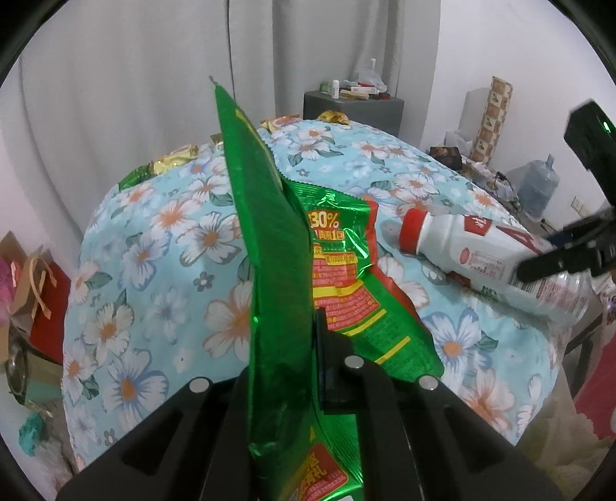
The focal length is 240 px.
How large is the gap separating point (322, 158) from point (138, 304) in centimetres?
29.5

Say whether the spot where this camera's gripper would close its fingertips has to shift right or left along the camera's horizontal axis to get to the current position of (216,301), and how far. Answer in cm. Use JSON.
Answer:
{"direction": "left", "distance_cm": 7.0}

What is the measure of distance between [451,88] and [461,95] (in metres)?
0.196

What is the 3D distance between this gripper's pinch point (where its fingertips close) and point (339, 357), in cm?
5.1

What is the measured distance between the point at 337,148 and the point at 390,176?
105 mm

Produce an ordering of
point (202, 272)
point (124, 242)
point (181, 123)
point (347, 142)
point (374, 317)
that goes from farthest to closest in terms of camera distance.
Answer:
1. point (181, 123)
2. point (347, 142)
3. point (124, 242)
4. point (202, 272)
5. point (374, 317)

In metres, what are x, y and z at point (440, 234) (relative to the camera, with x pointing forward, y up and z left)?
(0.174, 0.021, -0.110)

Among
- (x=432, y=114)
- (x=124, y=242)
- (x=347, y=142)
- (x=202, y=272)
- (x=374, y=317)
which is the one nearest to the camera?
(x=374, y=317)

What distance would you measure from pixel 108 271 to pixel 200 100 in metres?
0.900

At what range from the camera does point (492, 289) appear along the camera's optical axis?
0.152 metres

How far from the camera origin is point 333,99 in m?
0.980

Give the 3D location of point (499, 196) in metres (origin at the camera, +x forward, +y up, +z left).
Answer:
(1.144, 0.416, -1.261)

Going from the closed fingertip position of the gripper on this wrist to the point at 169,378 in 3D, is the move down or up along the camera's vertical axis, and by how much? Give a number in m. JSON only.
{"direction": "down", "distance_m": 0.047}

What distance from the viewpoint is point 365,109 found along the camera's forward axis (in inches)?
40.31

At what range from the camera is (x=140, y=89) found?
57.0 centimetres

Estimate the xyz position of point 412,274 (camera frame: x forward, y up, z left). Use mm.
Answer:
(185, -12, -88)

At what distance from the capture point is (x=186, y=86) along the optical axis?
67.1 centimetres

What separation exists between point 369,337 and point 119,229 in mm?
308

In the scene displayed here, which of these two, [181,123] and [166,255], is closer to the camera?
[166,255]

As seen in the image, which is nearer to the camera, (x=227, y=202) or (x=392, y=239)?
(x=392, y=239)

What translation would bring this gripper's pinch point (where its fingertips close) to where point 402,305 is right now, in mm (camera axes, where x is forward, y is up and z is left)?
(34, 1, -71)

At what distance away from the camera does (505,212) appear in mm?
253

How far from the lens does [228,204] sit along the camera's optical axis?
252mm

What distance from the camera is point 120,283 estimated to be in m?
0.182

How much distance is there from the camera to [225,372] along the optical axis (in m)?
0.137

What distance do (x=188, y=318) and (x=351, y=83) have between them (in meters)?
1.425

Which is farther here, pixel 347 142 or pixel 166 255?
pixel 347 142
